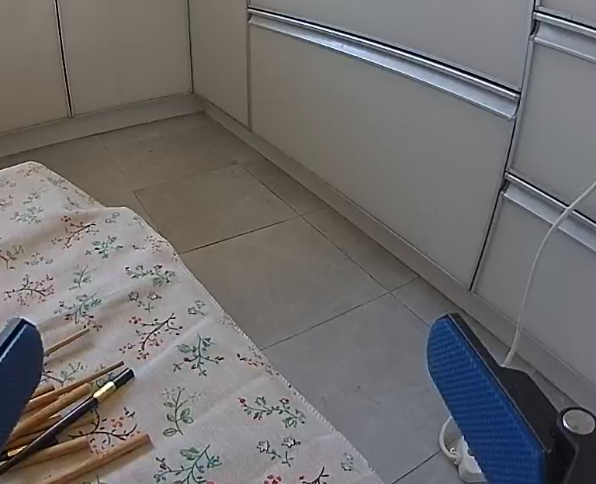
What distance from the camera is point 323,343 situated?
2.491 feet

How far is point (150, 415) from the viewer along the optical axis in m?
0.339

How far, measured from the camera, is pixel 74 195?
2.017 ft

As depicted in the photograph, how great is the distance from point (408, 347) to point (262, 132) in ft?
2.193

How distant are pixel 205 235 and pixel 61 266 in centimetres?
52.0

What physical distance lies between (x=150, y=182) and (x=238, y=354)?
865 millimetres

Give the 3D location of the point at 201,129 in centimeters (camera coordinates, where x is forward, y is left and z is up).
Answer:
(143.7, 29.8, 35.0)

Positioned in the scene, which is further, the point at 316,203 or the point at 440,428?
the point at 316,203

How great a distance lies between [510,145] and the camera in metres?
0.588

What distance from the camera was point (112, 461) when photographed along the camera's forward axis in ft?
0.990

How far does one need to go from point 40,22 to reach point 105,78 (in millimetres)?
270

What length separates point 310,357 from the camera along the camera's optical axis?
737mm

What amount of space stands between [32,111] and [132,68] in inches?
13.15

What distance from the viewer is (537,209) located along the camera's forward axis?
1.909 ft

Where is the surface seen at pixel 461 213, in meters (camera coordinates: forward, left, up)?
(0.707, -0.252, 0.039)

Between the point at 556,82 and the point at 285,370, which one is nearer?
the point at 556,82

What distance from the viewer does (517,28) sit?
1.678ft

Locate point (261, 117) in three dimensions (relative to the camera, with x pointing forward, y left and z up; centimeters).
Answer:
(114.7, 8.6, 30.5)

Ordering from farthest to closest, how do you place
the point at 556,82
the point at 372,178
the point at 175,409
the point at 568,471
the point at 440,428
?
the point at 372,178 > the point at 440,428 > the point at 556,82 > the point at 175,409 > the point at 568,471

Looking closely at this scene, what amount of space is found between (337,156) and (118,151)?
708mm

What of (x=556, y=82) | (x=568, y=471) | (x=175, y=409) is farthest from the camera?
(x=556, y=82)

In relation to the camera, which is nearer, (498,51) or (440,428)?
(498,51)

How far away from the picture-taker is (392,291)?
34.08 inches
